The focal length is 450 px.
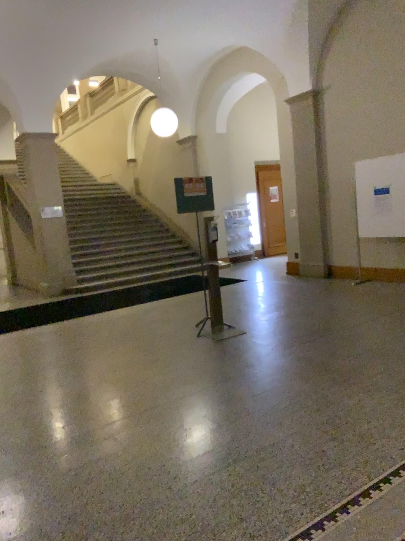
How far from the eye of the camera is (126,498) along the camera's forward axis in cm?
224

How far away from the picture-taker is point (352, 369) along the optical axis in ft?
11.9

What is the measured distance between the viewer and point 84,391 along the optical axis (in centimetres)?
375

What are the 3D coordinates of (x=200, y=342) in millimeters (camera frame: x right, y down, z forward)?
(-13, 833, 4828)

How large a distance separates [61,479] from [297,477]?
1.27 meters

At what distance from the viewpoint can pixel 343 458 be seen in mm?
2406

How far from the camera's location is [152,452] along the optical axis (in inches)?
105

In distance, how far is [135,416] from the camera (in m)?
3.18

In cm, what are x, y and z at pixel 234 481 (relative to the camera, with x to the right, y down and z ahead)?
(17, 111, 230)

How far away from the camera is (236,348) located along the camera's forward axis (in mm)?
4484

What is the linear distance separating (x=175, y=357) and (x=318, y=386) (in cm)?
155

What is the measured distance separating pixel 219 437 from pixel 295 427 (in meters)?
0.48

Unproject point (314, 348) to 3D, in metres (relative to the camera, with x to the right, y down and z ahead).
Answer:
(1.06, 0.79, 4.22)

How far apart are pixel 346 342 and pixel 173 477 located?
2447mm

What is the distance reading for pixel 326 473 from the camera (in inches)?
90.0

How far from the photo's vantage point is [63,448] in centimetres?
282

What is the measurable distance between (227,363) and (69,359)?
1.72 metres
